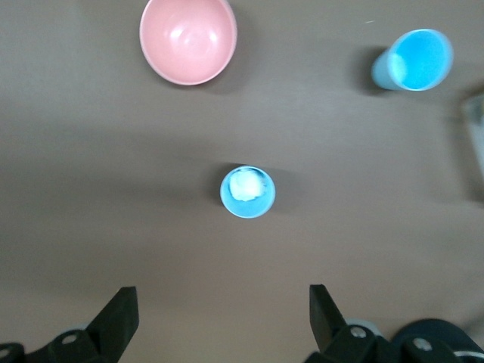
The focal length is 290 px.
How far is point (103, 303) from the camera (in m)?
0.557
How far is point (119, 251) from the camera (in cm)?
53.3
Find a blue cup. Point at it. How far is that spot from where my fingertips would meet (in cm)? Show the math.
Where the fingertips would meet: pixel (224, 289), depth ≈ 16.4 cm
Blue cup: pixel (416, 63), depth ≈ 42.9 cm
Forward = object depth − fingertip depth = 42.9 − 16.4 = 26.5 cm
Right of the fingertips ≈ 26.6 cm
Down from the fingertips ≈ -23.6 cm
Distance = √(forward² + right² + down²) = √(26.5² + 26.6² + (-23.6)²) = 44.3 cm
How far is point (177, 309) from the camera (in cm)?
55.5
